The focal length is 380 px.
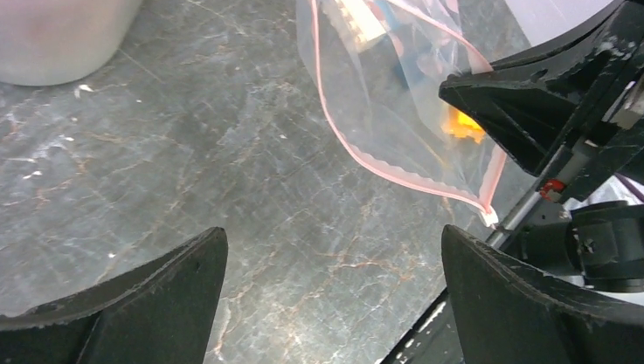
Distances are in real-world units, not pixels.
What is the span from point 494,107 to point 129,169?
25.9 centimetres

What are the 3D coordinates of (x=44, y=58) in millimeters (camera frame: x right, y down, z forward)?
(-166, -74, 233)

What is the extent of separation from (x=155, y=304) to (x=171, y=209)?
0.22m

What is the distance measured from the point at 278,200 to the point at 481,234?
25.4cm

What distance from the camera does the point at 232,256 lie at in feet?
1.02

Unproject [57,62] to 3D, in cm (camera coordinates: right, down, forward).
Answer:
(-16.6, -7.5, 24.3)

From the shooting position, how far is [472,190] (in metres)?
0.26

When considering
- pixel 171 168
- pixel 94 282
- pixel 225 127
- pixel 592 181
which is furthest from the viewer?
pixel 225 127

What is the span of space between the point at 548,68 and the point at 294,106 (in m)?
0.24

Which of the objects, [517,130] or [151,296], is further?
[517,130]

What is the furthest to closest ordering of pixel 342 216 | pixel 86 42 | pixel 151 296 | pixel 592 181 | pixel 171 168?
1. pixel 342 216
2. pixel 171 168
3. pixel 86 42
4. pixel 592 181
5. pixel 151 296

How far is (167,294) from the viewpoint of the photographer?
0.10 m

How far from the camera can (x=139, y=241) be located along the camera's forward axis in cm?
28.3

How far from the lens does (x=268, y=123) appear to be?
13.85 inches

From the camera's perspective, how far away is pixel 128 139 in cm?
29.7

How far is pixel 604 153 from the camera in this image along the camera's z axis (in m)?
0.15

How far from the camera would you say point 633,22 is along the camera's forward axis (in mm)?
129

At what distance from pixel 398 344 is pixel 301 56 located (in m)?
0.30

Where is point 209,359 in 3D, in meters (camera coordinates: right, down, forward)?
(-0.084, 0.133, 0.284)

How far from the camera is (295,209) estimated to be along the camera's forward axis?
343 mm

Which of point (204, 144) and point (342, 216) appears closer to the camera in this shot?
point (204, 144)

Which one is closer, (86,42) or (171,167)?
(86,42)

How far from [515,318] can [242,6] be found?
36.9 cm
